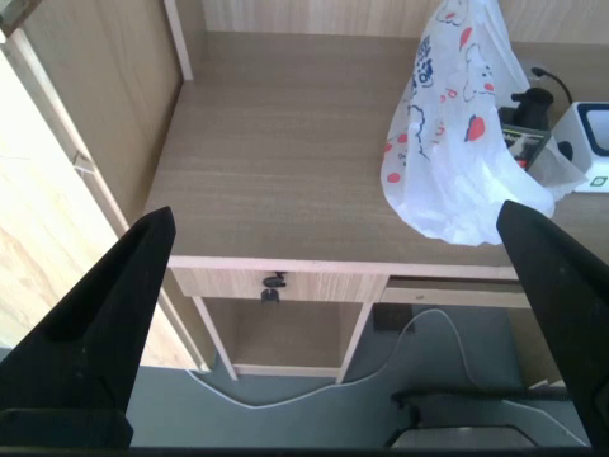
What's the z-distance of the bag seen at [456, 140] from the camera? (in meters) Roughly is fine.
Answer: About 0.46 m.
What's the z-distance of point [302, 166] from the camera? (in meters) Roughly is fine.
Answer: About 0.58 m.
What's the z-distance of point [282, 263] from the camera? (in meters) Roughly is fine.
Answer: About 0.50 m.
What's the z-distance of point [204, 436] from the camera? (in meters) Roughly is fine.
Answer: About 1.02 m.
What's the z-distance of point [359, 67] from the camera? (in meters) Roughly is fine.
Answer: About 0.71 m.
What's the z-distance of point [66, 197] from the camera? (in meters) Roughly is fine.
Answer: About 0.47 m.
